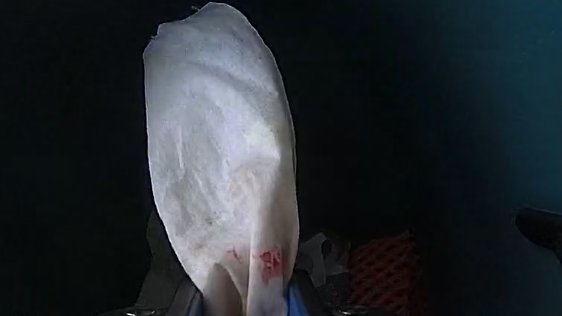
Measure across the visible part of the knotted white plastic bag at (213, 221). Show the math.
True size ≈ 3.3 cm
Edges: (162, 224), (299, 218)
Size in the image = sqrt((299 - 162)^2 + (224 - 218)^2) = 137 px
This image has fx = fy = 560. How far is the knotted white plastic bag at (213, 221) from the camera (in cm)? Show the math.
Distance = focal length * true size / size in the image = 560 * 3.3 / 137 = 13.5 cm
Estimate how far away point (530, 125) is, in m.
0.183
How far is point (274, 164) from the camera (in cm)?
13.5
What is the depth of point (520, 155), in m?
0.194
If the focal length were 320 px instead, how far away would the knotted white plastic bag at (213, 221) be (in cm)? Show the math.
Distance = focal length * true size / size in the image = 320 * 3.3 / 137 = 7.7 cm
